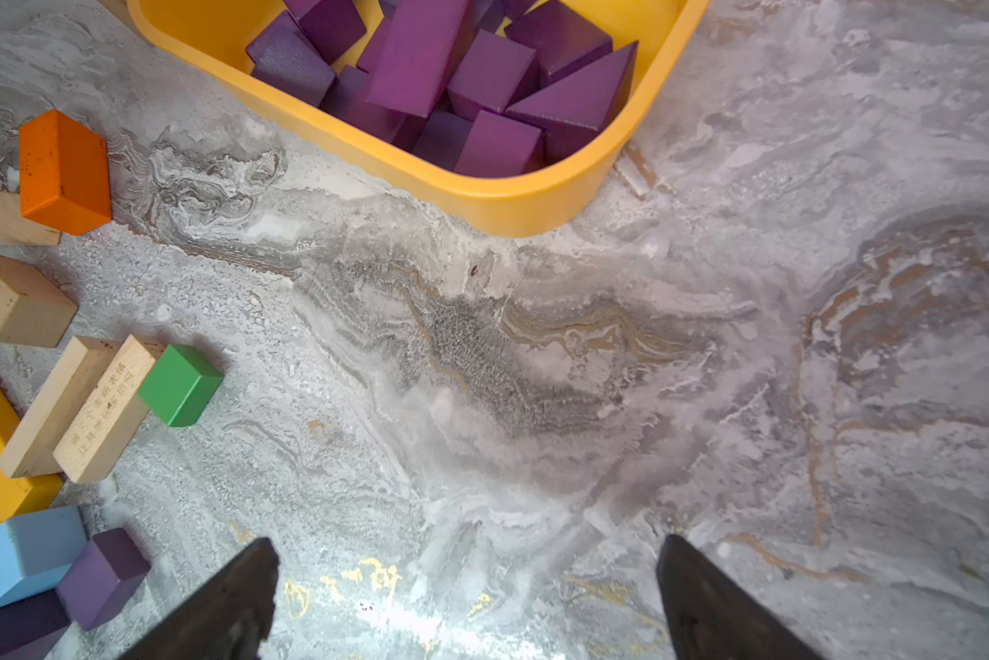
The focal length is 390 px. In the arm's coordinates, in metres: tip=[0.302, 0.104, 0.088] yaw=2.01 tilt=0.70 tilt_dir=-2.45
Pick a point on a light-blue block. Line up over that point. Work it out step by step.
Light-blue block: at (27, 556)
Spot straight below the gripper: (500, 502)
Gap right in the image ≈ -0.230 m
Gap up in the image ≈ -0.029 m
Image right, in the arm's axes = (cos(yaw), sin(yaw)) = (cos(2.01), sin(2.01)) = (-0.425, 0.905)
Image up, in the arm's axes = (-sin(yaw), cos(yaw)) = (-0.905, -0.425)
Move = gap right × image right + gap up × image up = -0.230 × (-0.425, 0.905) + (-0.029) × (-0.905, -0.425) = (0.124, -0.196) m
Goal = tip + move = (0.302, 0.104) + (0.124, -0.196) = (0.426, -0.092) m
Length of the move = √(0.124² + (-0.196)²) = 0.232 m
Lined up already (within 0.02 m)? 0.232 ≥ 0.02, so no
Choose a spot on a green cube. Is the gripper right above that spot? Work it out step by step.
Green cube: at (179, 386)
Spot straight below the gripper: (500, 502)
Gap right in the image ≈ -0.162 m
Gap up in the image ≈ 0.048 m
Image right, in the arm's axes = (cos(yaw), sin(yaw)) = (cos(2.01), sin(2.01)) = (-0.425, 0.905)
Image up, in the arm's axes = (-sin(yaw), cos(yaw)) = (-0.905, -0.425)
Move = gap right × image right + gap up × image up = -0.162 × (-0.425, 0.905) + 0.048 × (-0.905, -0.425) = (0.025, -0.167) m
Goal = tip + move = (0.302, 0.104) + (0.025, -0.167) = (0.327, -0.063) m
Length of the move = √(0.025² + (-0.167)²) = 0.169 m
Lined up (within 0.02 m)? 0.169 ≥ 0.02, so no
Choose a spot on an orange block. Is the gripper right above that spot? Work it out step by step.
Orange block: at (64, 174)
Spot straight below the gripper: (500, 502)
Gap right in the image ≈ -0.250 m
Gap up in the image ≈ 0.164 m
Image right, in the arm's axes = (cos(yaw), sin(yaw)) = (cos(2.01), sin(2.01)) = (-0.425, 0.905)
Image up, in the arm's axes = (-sin(yaw), cos(yaw)) = (-0.905, -0.425)
Move = gap right × image right + gap up × image up = -0.250 × (-0.425, 0.905) + 0.164 × (-0.905, -0.425) = (-0.042, -0.296) m
Goal = tip + move = (0.302, 0.104) + (-0.042, -0.296) = (0.260, -0.192) m
Length of the move = √((-0.042)² + (-0.296)²) = 0.299 m
Lined up (within 0.02 m)? 0.299 ≥ 0.02, so no
